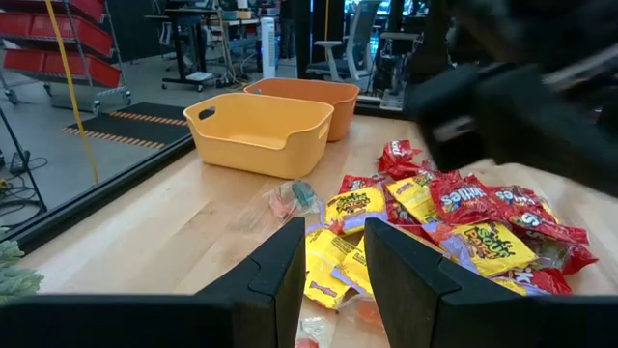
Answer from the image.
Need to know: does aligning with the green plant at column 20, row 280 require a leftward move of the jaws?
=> yes
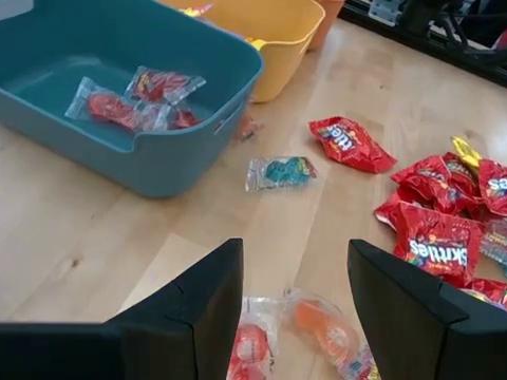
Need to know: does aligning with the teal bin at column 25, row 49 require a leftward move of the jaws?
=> yes
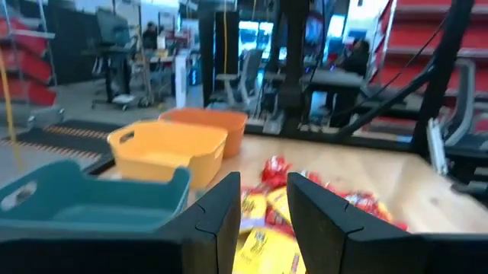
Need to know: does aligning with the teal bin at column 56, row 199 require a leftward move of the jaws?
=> yes
